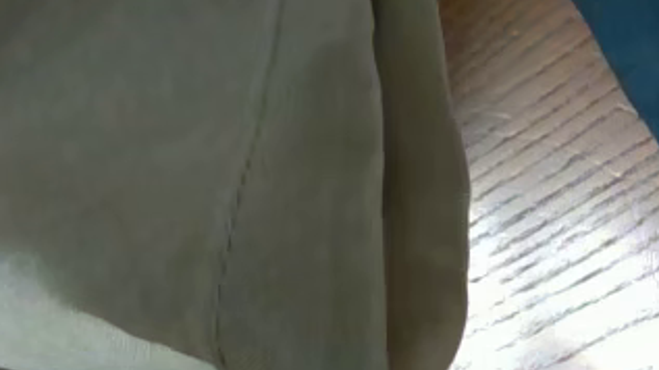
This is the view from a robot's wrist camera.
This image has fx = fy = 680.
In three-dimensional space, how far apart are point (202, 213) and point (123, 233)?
about 2.5 cm
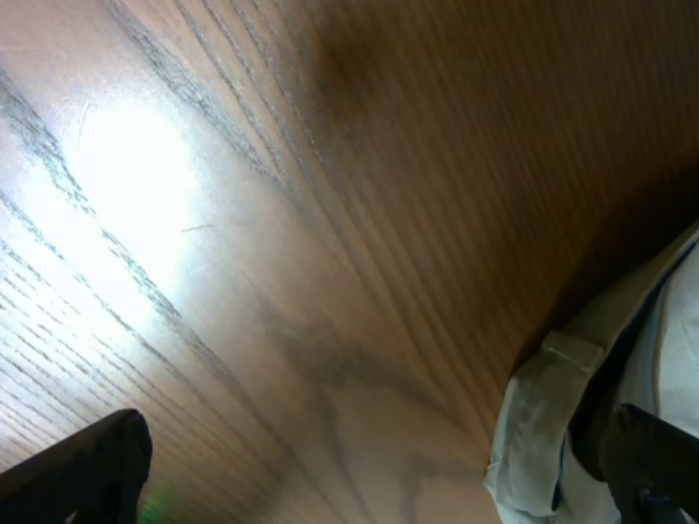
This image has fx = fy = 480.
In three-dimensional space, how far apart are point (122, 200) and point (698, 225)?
about 23.3 cm
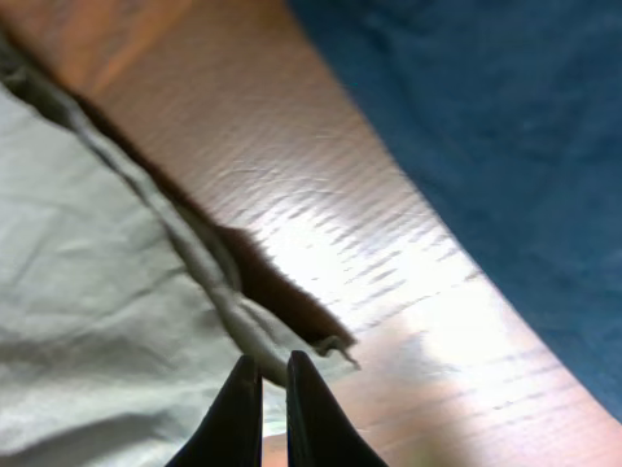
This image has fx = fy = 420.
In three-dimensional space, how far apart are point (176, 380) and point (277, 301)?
about 6.1 cm
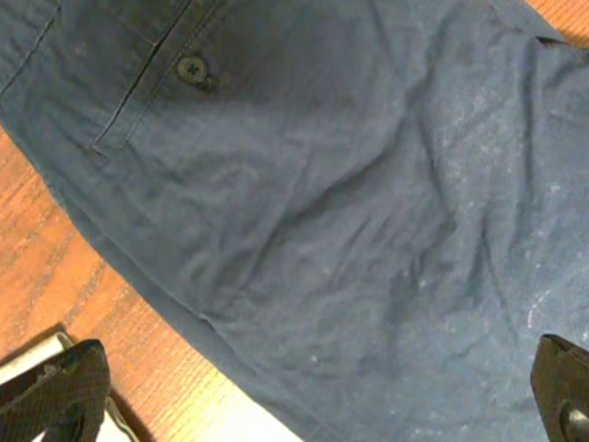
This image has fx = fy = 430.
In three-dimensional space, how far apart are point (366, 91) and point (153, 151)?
about 12.5 cm
